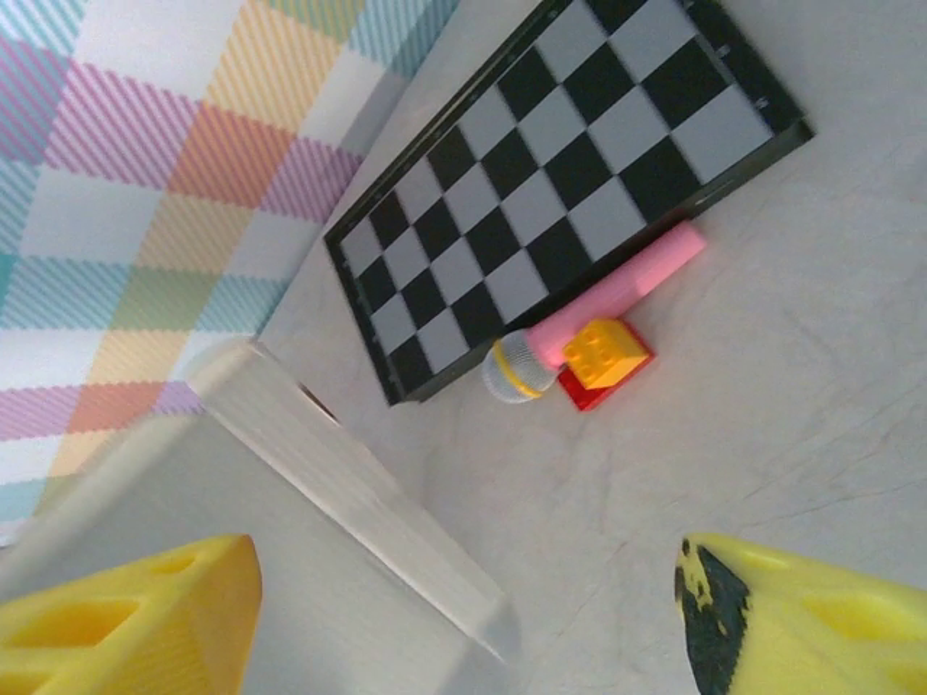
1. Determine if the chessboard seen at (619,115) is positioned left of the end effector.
no
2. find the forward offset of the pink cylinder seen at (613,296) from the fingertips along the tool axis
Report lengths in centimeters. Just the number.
28.7
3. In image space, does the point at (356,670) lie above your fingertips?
no
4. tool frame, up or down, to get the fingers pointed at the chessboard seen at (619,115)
up
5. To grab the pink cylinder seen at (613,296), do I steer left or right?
right
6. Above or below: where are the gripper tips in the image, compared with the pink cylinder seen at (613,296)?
below
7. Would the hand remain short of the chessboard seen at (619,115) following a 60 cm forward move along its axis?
no
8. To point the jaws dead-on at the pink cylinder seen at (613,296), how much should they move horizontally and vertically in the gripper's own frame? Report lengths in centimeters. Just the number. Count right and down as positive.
(10.1, 6.2)
